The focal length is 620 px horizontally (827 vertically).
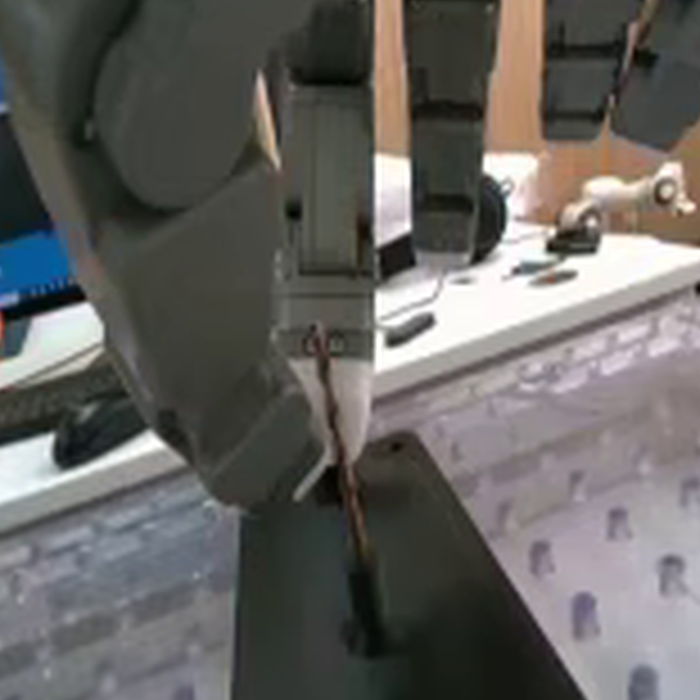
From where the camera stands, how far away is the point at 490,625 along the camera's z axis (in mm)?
136

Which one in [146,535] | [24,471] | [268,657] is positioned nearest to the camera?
[268,657]

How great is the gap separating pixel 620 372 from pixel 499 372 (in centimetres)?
6.0

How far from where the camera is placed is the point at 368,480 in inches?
8.54

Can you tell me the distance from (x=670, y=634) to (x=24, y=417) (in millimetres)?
741

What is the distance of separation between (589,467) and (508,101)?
8.074 ft

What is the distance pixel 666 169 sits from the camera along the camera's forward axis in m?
2.478

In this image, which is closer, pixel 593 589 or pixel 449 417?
pixel 593 589

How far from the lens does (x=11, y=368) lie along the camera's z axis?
1141mm

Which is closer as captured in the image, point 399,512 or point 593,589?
point 593,589

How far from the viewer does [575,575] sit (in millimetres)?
157

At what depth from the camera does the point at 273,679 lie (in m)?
0.142

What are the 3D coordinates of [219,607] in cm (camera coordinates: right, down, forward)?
(-4.0, 6.0, 19.5)

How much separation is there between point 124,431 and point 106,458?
25 mm

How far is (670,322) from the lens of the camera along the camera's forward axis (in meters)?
0.292

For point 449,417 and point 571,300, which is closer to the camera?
point 449,417

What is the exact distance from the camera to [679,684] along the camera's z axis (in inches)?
4.69

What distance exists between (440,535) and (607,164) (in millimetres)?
2733

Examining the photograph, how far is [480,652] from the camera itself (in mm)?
130

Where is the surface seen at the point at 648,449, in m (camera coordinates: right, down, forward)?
(0.101, 0.025, 0.199)

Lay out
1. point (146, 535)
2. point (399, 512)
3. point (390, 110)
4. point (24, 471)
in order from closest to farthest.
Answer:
point (399, 512)
point (146, 535)
point (24, 471)
point (390, 110)

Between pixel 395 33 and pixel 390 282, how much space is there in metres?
1.667

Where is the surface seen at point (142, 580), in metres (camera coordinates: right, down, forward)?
(-0.071, 0.060, 0.222)
